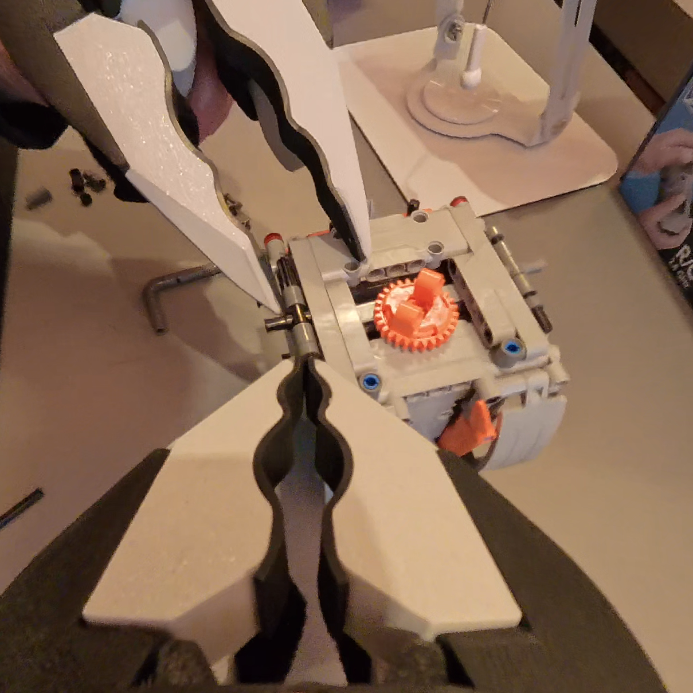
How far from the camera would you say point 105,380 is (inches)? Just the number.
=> 10.0
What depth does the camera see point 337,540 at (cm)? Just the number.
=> 7.2
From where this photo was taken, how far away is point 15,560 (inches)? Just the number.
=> 7.7
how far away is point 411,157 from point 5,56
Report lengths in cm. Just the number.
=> 25.7
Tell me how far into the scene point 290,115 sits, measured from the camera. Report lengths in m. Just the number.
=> 0.157
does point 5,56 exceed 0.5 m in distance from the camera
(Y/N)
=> N.
